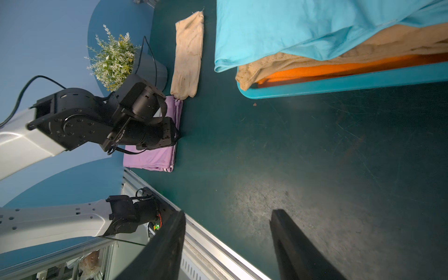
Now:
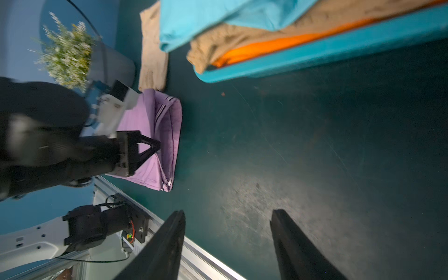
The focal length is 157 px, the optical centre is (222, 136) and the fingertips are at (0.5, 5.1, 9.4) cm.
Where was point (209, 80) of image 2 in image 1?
[252, 96]
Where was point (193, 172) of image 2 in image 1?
[221, 174]
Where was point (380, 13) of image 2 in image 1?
[426, 51]
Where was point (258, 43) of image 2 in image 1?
[302, 67]
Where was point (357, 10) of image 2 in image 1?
[403, 46]
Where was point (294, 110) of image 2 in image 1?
[327, 126]
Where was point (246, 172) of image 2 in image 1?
[276, 179]
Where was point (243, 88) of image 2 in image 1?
[276, 101]
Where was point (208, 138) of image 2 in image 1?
[238, 144]
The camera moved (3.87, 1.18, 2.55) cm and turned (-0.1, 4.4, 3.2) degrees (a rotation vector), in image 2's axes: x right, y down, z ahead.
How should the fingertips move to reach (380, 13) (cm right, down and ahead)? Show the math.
In image 1: (426, 51)
Lens distortion: small
Without the rotation = (426, 51) rotated by (0.1, -4.4, -3.2) degrees = (392, 48)
Parallax in y = 48 - 13 = 35 px
Pixels from centre = 48 - 136 = -88 px
Depth = (focal length * move down - pixels from centre * move ahead) / parallax = (157 * 1.18 - (-88) * 2.55) / 35 = (185.26 - (-224.4)) / 35 = 409.66 / 35 = 11.7 cm
Right of the camera ~ 11.8 cm
Down from the camera ~ -8.6 cm
From the fingertips = (right, down, depth) - fingertips = (11.8, -8.6, 11.7) - (0.5, 5.1, 9.4) = (11.3, -13.7, 2.3) cm
Would closing now pinch that exact spot? no
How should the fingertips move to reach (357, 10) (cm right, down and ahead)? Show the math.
In image 1: (403, 46)
Lens distortion: small
Without the rotation = (403, 46) rotated by (0.1, -4.4, -3.2) degrees = (373, 44)
Parallax in y = 44 - 10 = 34 px
Pixels from centre = 44 - 136 = -92 px
Depth = (focal length * move down - pixels from centre * move ahead) / parallax = (157 * 1.18 - (-92) * 2.55) / 34 = (185.26 - (-234.6)) / 34 = 419.86 / 34 = 12.3 cm
Right of the camera ~ 10.6 cm
Down from the camera ~ -9.2 cm
From the fingertips = (right, down, depth) - fingertips = (10.6, -9.2, 12.3) - (0.5, 5.1, 9.4) = (10.1, -14.3, 2.9) cm
Would closing now pinch that exact spot? no
